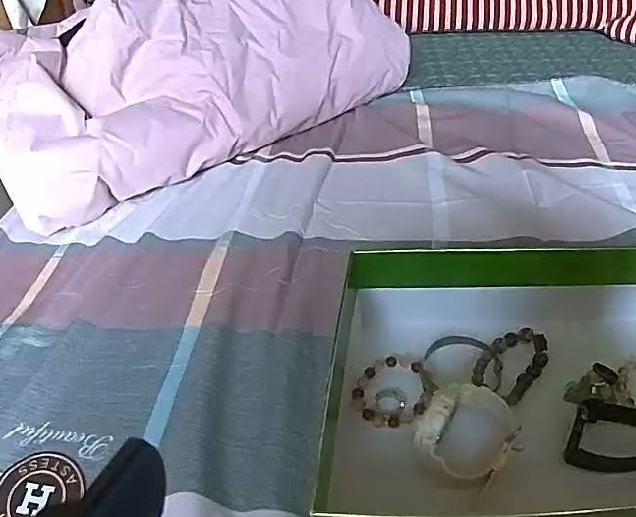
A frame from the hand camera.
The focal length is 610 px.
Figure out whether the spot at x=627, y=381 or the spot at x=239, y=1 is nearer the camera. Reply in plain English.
The spot at x=627, y=381, I think.
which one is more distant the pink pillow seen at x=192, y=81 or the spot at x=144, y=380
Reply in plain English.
The pink pillow seen at x=192, y=81 is further away.
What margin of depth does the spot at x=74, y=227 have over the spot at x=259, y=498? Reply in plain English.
That's about 0.278 m.
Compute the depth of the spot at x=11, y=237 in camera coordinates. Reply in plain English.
0.632 m, roughly.
